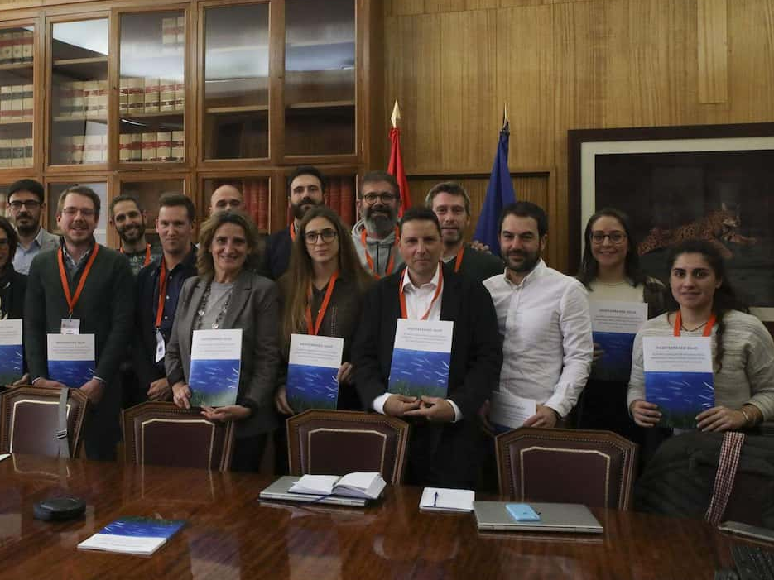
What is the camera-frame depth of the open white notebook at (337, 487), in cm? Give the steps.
Edge pixels: (289, 487), (385, 487)
Physical size across the line of sight ≈ 25.7 cm
Size in the image = 385 - 289 = 96 px
Focal length ≈ 790 px
Distance = focal length · physical size / size in the image = 790 · 25.7 / 96 = 211.5 cm
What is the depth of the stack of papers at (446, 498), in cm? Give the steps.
Edge pixels: (420, 498), (474, 502)
Physical size across the line of sight ≈ 14.0 cm
Size in the image = √((474 - 420)² + (502 - 498)²) = 54 px
Distance = focal length · physical size / size in the image = 790 · 14.0 / 54 = 204.8 cm
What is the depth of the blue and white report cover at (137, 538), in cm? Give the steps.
Edge pixels: (78, 547), (183, 522)
Physical size across the line of sight ≈ 24.4 cm
Size in the image = √((183 - 78)² + (547 - 522)²) = 108 px
Distance = focal length · physical size / size in the image = 790 · 24.4 / 108 = 178.5 cm
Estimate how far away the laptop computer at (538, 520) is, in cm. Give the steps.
Edge pixels: (474, 515), (597, 520)
Physical size across the line of sight ≈ 29.3 cm
Size in the image = √((597 - 474)² + (520 - 515)²) = 123 px
Distance = focal length · physical size / size in the image = 790 · 29.3 / 123 = 188.2 cm
